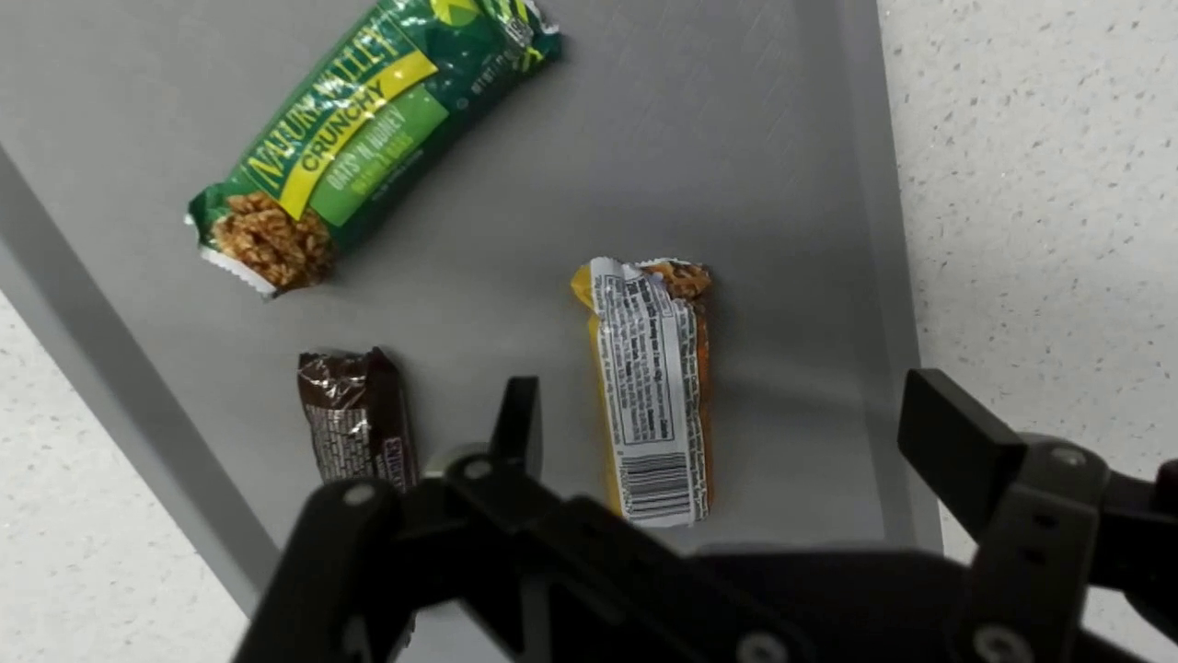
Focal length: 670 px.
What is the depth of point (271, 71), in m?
0.22
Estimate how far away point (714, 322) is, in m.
0.27
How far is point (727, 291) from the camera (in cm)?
26.0
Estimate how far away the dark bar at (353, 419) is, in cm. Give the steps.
Actual span: about 3.6 cm
Opposite edges: (309, 428), (408, 410)
Span in pixels = sqrt((408 - 309)^2 + (428 - 410)^2) = 101 px
Distance from the camera = focal length * actual span / span in pixels = 670 * 3.6 / 101 = 23.9 cm
